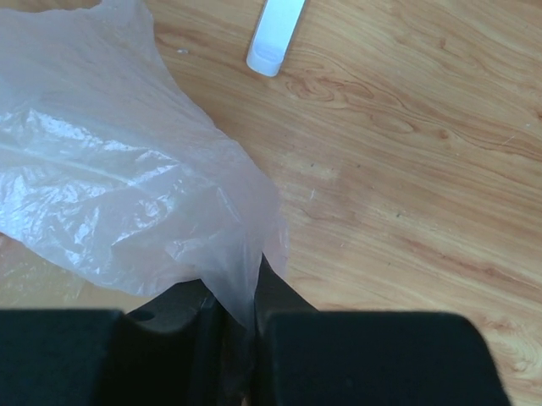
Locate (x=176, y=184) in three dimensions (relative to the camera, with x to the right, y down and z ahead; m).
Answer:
(-0.026, -0.005, 0.100)

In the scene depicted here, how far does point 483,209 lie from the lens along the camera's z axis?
0.38 m

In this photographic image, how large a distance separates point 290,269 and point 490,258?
8.45 inches

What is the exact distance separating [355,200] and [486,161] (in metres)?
0.14

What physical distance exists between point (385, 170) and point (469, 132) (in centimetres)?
8.8

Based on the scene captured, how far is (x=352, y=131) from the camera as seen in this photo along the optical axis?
1.156 ft

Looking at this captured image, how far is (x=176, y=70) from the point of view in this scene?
32.6 centimetres

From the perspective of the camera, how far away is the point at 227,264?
99mm

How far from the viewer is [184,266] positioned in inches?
3.84

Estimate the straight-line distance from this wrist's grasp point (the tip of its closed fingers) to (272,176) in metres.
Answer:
0.21

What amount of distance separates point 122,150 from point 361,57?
0.29m

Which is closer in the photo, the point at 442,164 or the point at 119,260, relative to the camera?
the point at 119,260

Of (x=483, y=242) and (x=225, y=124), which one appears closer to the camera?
(x=225, y=124)

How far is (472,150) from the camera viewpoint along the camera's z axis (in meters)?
0.37

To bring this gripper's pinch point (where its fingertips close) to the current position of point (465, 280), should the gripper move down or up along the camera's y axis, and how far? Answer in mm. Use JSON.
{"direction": "down", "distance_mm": 65}

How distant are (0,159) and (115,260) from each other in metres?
0.04

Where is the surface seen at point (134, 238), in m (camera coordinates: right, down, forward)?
(-0.037, 0.010, 0.097)

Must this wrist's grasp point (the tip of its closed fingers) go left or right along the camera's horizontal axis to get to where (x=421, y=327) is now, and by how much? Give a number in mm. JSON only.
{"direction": "right", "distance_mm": 27}

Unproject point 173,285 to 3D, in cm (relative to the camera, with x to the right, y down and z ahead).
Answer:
(-2.6, 2.2, 9.6)

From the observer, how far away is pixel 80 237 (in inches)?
3.82

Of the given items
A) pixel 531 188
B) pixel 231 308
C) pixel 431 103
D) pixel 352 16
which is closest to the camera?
pixel 231 308

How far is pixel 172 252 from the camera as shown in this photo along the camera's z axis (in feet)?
0.32

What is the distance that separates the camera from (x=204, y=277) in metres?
0.10

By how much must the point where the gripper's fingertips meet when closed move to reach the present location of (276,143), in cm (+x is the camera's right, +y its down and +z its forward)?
(1.8, -7.6, 20.1)

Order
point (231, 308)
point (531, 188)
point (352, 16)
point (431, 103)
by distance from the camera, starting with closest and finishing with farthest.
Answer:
point (231, 308)
point (352, 16)
point (431, 103)
point (531, 188)

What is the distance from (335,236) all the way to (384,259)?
0.192 feet

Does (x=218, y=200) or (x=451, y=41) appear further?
(x=451, y=41)
